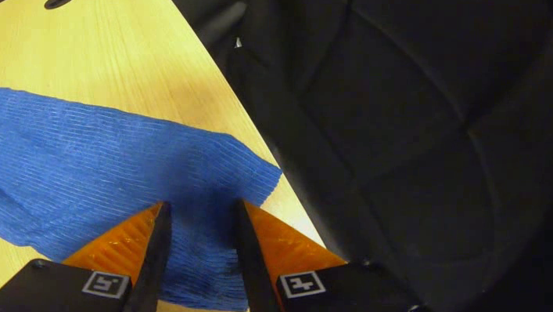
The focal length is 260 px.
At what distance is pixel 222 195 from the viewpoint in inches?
5.78

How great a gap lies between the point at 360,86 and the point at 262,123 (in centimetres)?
41.9

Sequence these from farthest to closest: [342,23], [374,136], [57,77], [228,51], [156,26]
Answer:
1. [228,51]
2. [374,136]
3. [342,23]
4. [156,26]
5. [57,77]

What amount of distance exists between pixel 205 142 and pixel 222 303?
0.380 ft

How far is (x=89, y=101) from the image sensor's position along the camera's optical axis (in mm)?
138

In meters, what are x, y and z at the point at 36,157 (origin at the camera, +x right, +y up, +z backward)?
(-0.166, -0.010, -0.116)

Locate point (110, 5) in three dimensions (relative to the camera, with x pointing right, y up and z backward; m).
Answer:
(-0.170, 0.185, -0.178)

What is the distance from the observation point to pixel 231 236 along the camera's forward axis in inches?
5.58

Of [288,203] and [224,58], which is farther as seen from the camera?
[224,58]

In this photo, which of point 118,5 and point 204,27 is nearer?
point 118,5

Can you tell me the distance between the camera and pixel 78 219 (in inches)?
4.39

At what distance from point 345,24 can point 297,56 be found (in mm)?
177

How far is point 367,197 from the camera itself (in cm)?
65.7

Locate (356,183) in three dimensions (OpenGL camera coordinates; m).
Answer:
(0.225, -0.088, -0.666)

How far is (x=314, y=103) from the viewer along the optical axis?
63.2 centimetres

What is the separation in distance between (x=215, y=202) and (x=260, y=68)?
635 mm

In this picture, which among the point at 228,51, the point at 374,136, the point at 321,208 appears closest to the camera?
the point at 374,136

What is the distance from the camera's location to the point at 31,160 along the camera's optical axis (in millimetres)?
114

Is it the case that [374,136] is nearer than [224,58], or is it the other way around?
[374,136]

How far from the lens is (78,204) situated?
11.6 cm

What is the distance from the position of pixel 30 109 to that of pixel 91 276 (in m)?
0.170

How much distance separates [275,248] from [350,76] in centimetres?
48.4

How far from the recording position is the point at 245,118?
16.3 cm
